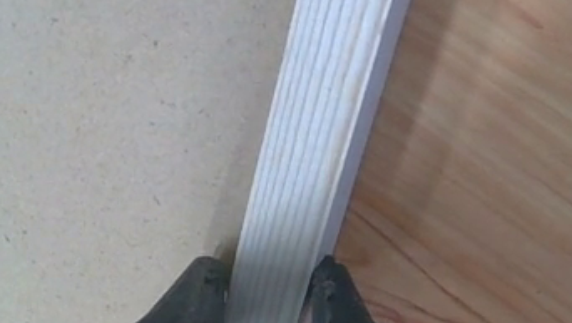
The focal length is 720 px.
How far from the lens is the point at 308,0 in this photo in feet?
0.43

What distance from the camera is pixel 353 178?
14.5 centimetres

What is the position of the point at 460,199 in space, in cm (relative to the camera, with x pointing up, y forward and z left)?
(-0.8, 14.2, -3.5)

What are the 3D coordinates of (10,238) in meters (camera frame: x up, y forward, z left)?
(-0.019, 0.171, 0.066)

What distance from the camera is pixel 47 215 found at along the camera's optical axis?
16.5cm

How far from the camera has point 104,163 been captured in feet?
0.51

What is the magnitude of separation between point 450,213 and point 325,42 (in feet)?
0.14

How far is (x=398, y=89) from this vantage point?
0.455 feet

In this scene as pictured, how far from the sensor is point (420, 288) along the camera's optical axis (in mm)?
150

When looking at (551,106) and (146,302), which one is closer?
(551,106)

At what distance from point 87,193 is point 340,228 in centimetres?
5.7

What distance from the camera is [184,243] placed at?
15.8 cm

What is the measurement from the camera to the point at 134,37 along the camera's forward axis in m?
0.15

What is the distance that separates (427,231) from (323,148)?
0.03m

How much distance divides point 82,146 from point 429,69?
76 millimetres

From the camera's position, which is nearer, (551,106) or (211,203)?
(551,106)

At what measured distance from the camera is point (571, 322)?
14.2 centimetres

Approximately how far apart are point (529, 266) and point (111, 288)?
0.09 meters

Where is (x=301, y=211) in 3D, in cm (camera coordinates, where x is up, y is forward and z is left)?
(-1.0, 14.3, -0.3)

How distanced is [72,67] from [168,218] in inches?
1.48

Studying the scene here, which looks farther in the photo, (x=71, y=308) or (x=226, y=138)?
(x=71, y=308)
